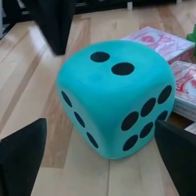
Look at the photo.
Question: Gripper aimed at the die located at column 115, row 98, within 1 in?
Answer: yes

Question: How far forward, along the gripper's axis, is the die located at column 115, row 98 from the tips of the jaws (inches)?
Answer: 0.7

